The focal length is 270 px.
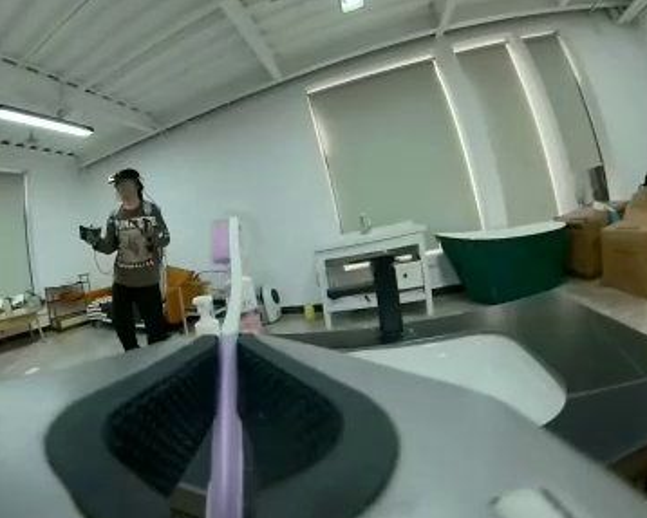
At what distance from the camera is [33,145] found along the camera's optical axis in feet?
7.26

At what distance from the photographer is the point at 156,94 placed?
2392mm

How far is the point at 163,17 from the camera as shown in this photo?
1351 mm

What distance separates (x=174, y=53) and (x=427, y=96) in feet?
9.25

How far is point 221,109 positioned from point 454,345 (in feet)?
11.63

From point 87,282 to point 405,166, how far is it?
16.304 feet

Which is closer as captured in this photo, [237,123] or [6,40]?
[6,40]

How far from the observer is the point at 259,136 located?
3038 mm

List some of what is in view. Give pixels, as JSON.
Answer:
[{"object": "toothbrush", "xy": [225, 408]}]

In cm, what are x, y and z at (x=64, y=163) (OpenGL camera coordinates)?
(-414.8, 143.1, -290.3)

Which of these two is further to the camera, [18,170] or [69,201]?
[69,201]

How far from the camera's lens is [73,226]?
3.21 m

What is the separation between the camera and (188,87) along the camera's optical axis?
8.226 ft

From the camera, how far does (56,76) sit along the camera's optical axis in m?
1.34

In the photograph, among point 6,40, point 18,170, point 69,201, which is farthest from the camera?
point 69,201

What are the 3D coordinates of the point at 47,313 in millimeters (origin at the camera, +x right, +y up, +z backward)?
(-3843, -1057, -2701)

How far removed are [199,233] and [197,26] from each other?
8.103ft

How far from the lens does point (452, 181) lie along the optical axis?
3039mm
